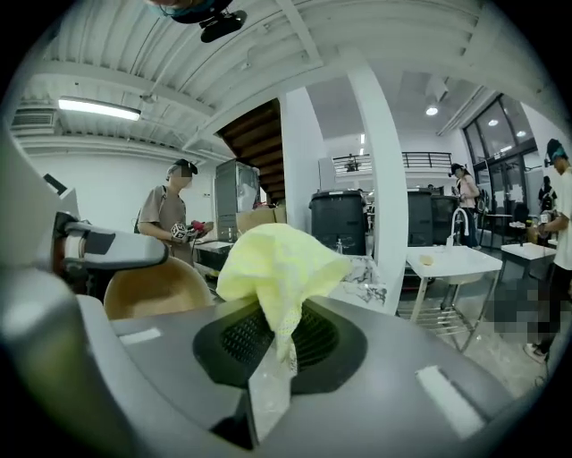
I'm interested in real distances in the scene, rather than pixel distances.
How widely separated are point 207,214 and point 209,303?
3.746 meters

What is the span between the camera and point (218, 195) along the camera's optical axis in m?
1.982

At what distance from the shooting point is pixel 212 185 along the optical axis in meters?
3.399

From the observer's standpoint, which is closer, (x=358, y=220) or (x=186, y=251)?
(x=186, y=251)

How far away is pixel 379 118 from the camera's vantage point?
729 millimetres

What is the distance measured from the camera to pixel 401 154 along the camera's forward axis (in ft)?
2.333

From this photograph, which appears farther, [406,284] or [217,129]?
[217,129]

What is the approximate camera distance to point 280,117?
1793 mm

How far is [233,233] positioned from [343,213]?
3.958 feet

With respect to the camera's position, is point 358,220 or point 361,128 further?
point 361,128

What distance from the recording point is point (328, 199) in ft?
4.286

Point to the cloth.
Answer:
(278, 267)

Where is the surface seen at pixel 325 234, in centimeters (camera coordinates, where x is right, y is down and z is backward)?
(41.2, 7.9, -134.5)

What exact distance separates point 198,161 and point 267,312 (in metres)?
3.710

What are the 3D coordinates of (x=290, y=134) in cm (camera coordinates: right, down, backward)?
(6.1, -104.5, -134.7)

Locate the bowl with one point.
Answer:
(156, 289)

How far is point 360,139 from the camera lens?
4894mm

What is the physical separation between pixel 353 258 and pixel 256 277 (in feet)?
3.136

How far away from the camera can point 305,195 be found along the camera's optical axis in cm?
169.9
